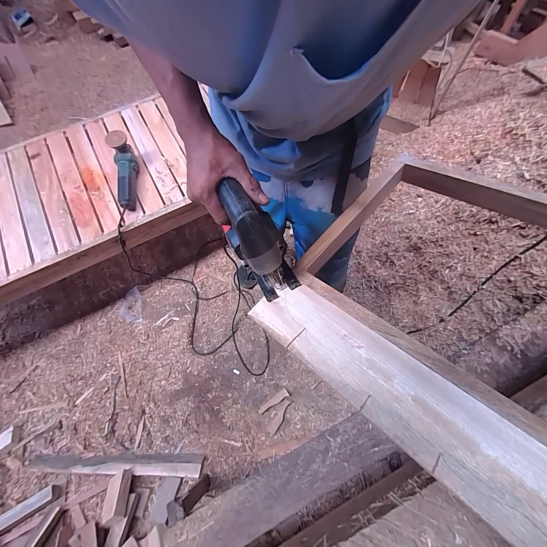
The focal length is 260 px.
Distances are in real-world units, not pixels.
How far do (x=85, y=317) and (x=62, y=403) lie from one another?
0.35 m

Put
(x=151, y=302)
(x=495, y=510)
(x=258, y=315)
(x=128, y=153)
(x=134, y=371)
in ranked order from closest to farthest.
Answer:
(x=495, y=510), (x=258, y=315), (x=128, y=153), (x=134, y=371), (x=151, y=302)

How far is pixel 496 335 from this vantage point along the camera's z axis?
0.71 meters

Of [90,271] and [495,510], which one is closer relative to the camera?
[495,510]

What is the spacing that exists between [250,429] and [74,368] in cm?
77.5

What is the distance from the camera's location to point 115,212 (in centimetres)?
93.8

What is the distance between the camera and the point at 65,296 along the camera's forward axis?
4.024 ft

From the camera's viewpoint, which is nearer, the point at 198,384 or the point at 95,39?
the point at 198,384

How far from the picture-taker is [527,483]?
0.27 m

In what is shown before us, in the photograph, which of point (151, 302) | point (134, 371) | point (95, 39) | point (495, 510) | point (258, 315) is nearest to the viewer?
point (495, 510)

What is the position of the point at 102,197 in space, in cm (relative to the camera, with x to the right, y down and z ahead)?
(-63.7, -28.3, 96.4)

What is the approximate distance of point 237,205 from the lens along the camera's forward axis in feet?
1.07

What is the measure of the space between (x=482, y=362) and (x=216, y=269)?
3.398 ft

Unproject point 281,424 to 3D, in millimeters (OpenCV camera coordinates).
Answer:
(29, 559, 954)

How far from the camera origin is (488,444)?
28.8 cm

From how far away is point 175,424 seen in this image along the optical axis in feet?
3.18

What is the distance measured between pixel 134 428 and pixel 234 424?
37.0 centimetres

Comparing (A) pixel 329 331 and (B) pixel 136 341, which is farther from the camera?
(B) pixel 136 341

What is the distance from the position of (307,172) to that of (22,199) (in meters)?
1.11

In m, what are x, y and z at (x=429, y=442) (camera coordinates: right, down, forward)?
(0.182, 0.197, 0.301)

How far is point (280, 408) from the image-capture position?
97.8 cm

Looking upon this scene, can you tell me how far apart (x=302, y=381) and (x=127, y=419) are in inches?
26.91

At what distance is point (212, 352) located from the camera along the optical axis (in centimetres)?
109.4
